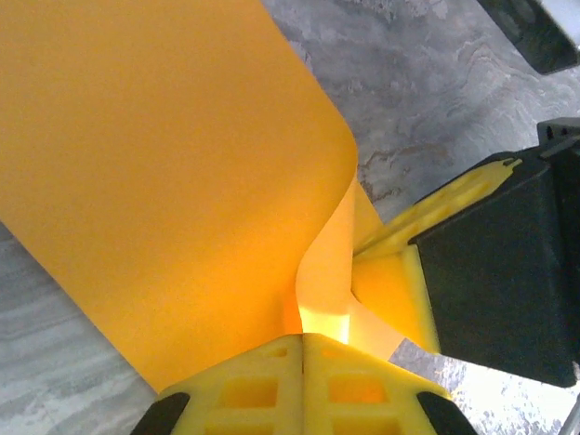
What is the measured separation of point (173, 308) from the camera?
105mm

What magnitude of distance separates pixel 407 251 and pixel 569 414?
0.217 m

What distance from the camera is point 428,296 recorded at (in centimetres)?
10.3

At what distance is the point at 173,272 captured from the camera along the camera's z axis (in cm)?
10.5

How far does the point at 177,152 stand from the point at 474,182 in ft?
0.300

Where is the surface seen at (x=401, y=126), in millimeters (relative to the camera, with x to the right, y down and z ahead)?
(48, -39, 156)

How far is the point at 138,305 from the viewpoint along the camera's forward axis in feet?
0.328

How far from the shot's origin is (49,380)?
90 millimetres

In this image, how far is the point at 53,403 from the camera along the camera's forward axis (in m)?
0.090

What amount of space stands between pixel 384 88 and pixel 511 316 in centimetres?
10.0

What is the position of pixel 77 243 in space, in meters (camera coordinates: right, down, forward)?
(-0.055, 0.007, 0.094)

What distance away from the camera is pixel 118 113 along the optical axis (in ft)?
0.328

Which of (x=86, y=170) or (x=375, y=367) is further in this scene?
(x=86, y=170)

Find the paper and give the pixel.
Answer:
(161, 162)

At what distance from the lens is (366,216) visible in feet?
0.466

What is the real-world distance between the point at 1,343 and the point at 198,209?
57mm

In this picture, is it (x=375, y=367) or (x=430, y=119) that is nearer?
(x=375, y=367)

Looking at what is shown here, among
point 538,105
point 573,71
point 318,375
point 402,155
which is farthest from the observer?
point 573,71
